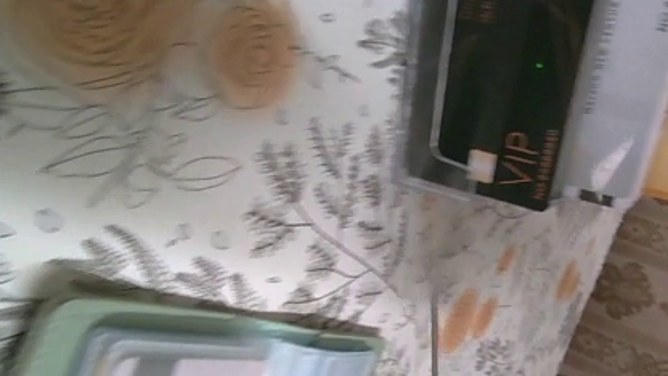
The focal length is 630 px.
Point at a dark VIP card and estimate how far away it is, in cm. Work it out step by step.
Location: (496, 77)
Opposite edges: (420, 32), (577, 68)
Span in the image = sqrt((577 - 420)**2 + (68 - 32)**2) = 161 px
Physical span ~ 5.1 cm
Distance = focal length * physical span / span in the image = 630 * 5.1 / 161 = 20.0 cm
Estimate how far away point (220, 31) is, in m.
0.142
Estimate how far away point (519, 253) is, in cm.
39.8
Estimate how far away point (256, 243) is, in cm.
17.9
